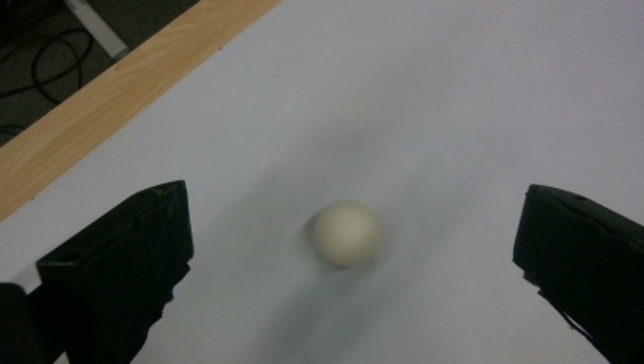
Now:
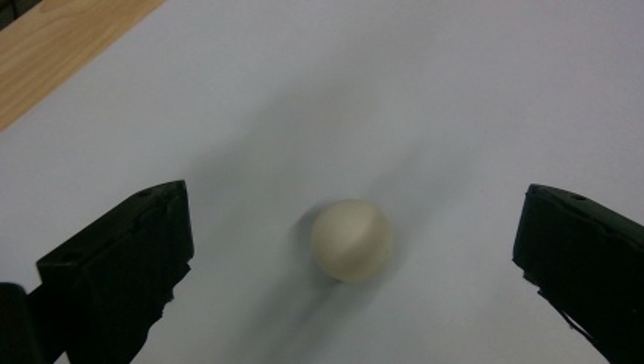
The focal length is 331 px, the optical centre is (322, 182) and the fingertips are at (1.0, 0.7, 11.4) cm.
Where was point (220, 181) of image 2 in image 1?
[240, 194]
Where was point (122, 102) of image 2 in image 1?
[170, 134]
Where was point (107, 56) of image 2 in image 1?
[162, 100]
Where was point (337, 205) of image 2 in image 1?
[335, 205]
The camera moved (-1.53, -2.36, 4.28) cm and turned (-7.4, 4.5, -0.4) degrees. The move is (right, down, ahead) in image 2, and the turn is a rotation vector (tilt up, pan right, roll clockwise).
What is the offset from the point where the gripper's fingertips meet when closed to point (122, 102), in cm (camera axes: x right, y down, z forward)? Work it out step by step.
Same point in image 1: (170, 134)
Lens distortion: small
With the camera's turn undone = (170, 134) rotated by (7.4, -4.5, 0.4) degrees = (133, 85)
Parallax in y = 85 - 102 = -17 px
Pixels from centre = 85 - 182 = -97 px
Depth = (focal length × move down - pixels from centre × move ahead) / parallax = (331 × (-2.36) - (-97) × 4.28) / (-17) = (-781.16 - (-415.16)) / (-17) = -366 / (-17) = 21.5 cm
Right of the camera ≈ -13.1 cm
Down from the camera ≈ -5.3 cm
From the fingertips = (right, down, depth) - fingertips = (-13.1, -5.3, 21.5) - (1.0, 0.7, 11.4) = (-14.1, -6.0, 10.1) cm
Would closing now pinch that exact spot? no
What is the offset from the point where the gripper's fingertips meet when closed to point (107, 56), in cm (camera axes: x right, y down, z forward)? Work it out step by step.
Same point in image 1: (162, 100)
Lens distortion: small, but the point shifts too little to triangulate reliably
Depth ≈ 22.0 cm
Right of the camera ≈ -14.5 cm
Down from the camera ≈ -8.5 cm
From the fingertips = (right, down, depth) - fingertips = (-14.5, -8.5, 22.0) - (1.0, 0.7, 11.4) = (-15.5, -9.2, 10.6) cm
Would closing now pinch that exact spot? no
